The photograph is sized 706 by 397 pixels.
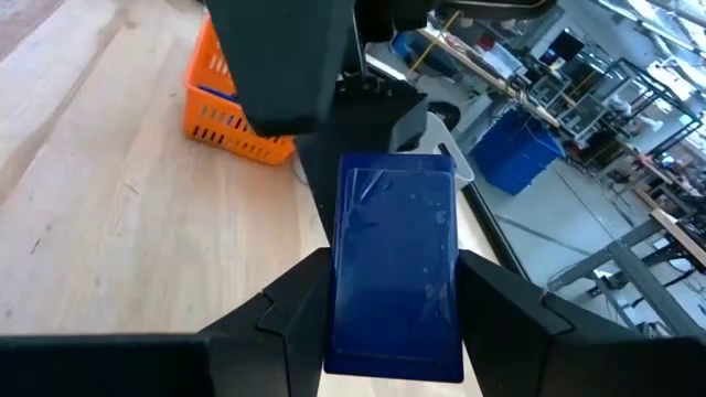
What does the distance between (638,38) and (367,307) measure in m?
5.455

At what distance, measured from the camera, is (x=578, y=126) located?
4.353 metres

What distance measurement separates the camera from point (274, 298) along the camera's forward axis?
0.070 m

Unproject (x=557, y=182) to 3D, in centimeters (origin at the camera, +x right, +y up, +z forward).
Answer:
(224.4, 19.1, 392.9)

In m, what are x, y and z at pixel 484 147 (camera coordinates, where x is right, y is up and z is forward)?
(1.124, 0.457, 3.091)

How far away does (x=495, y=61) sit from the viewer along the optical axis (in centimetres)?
260.7

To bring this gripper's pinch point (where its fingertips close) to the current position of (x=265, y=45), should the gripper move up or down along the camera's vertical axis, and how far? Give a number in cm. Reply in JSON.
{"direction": "up", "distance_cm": 4.3}

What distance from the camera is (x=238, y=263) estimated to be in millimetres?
254

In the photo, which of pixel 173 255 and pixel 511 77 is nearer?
pixel 173 255

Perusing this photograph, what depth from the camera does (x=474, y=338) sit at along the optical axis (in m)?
0.085

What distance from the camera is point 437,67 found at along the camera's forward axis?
2933 mm

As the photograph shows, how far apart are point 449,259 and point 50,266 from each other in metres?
0.211

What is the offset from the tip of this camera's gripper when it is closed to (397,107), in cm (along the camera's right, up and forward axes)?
(0.6, 5.4, 2.9)

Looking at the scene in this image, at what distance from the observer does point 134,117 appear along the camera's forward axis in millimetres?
286

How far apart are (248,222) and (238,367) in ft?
0.827

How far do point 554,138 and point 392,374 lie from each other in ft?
10.668

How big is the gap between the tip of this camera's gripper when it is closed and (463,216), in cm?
41.8

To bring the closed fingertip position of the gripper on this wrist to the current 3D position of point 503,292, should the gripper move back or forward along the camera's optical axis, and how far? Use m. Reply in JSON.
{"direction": "back", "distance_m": 0.036}

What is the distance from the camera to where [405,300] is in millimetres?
90

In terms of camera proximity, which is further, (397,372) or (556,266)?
(556,266)

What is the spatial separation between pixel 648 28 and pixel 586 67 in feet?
2.442

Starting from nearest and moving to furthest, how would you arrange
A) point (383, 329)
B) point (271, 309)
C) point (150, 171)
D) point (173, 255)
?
point (271, 309), point (383, 329), point (173, 255), point (150, 171)

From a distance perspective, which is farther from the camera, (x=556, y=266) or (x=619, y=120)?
(x=619, y=120)

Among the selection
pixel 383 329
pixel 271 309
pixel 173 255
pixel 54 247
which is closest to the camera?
pixel 271 309

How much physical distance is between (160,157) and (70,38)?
0.146 m

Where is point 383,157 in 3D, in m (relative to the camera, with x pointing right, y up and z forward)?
(0.008, 0.012, 0.103)

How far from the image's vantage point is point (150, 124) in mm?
291
